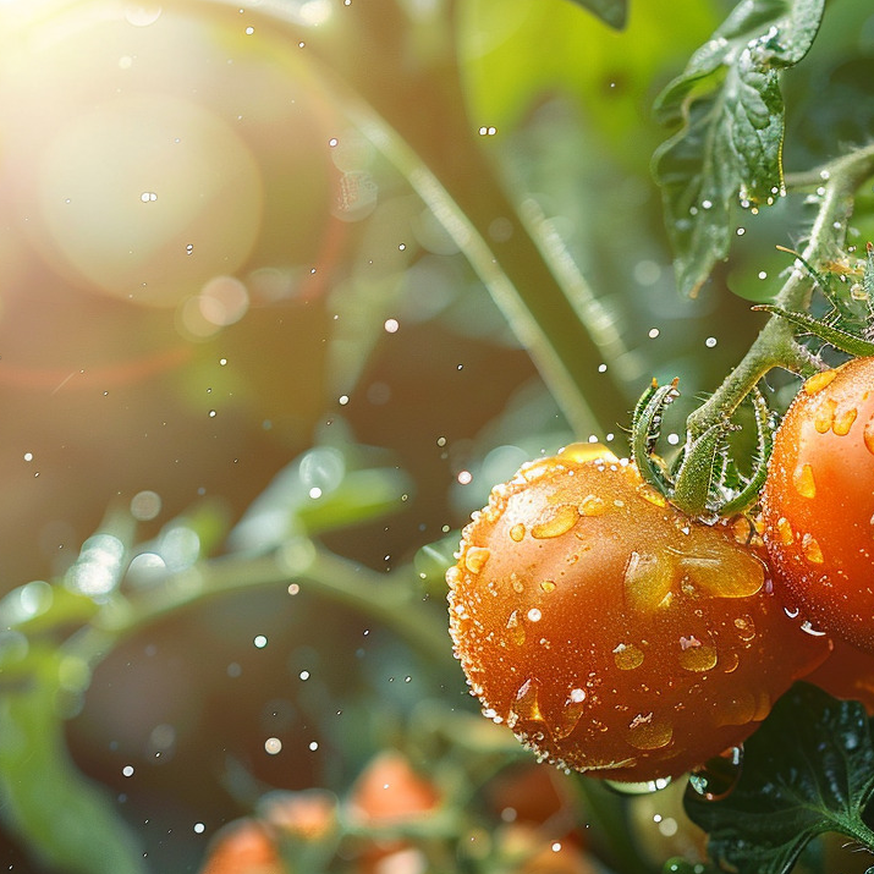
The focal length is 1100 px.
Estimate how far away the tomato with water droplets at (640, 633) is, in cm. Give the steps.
Opposite edges: (494, 487), (743, 741)
Real size ≈ 7.8 cm
Size in the image = √((743 − 494)² + (741 − 487)²) = 356 px
Distance = focal length × real size ÷ size in the image = 1100 × 7.8 ÷ 356 = 24.1 cm
